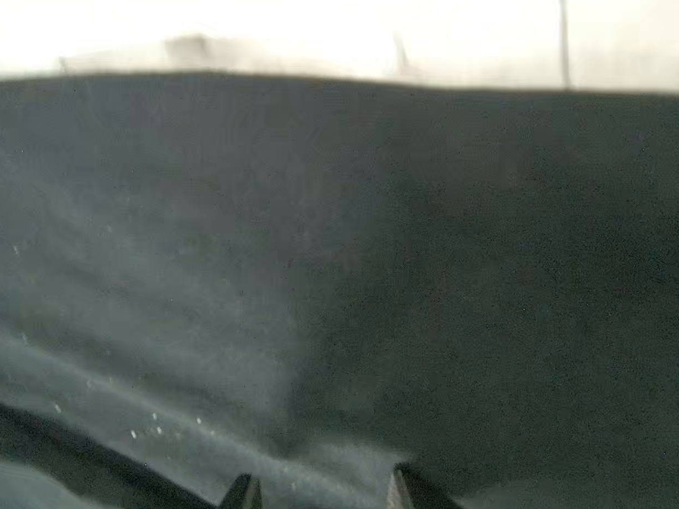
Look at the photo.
How far forward of the tool tip is the black cloth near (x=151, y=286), along the tool axis? In cm, please.
=> 2.8 cm
does the tool need to go right to center on the black cloth
True or false?
=> False
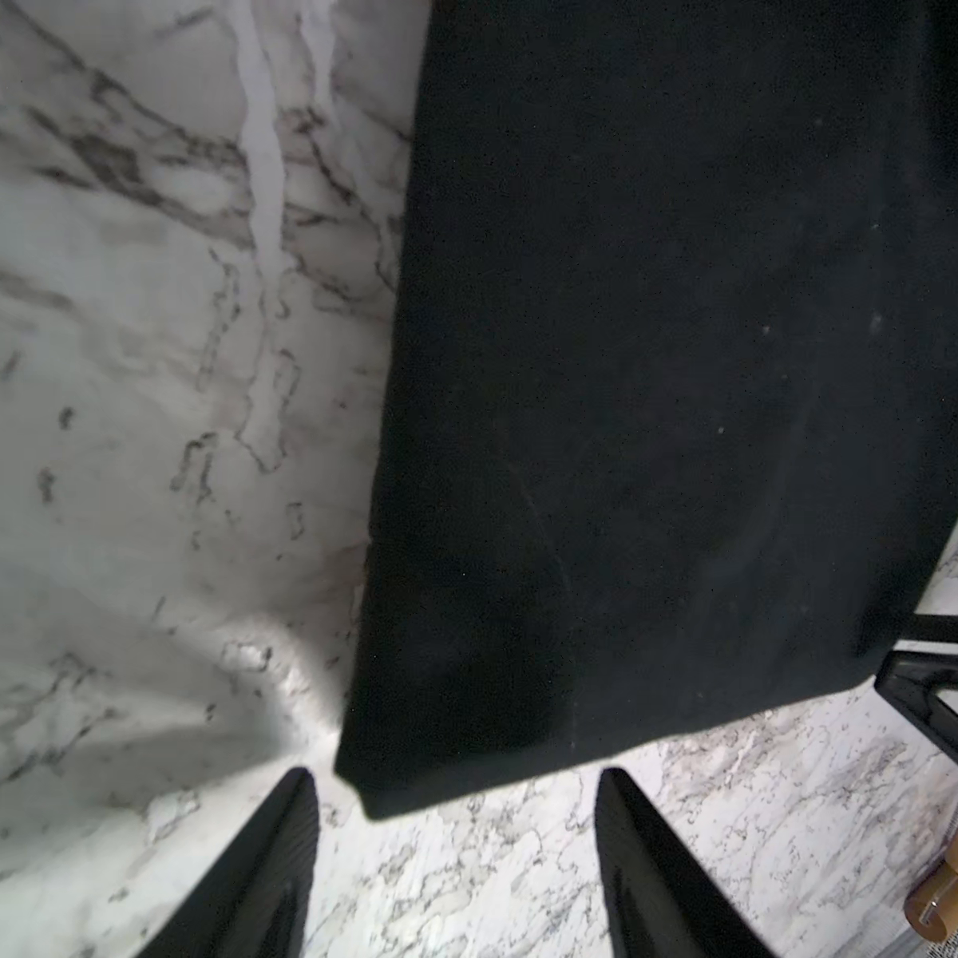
How far forward of the tool tip is the black cloth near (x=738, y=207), along the tool axis? In cm, please.
=> 4.8 cm
does the tool need to go right to center on the black cloth
True or false?
=> True
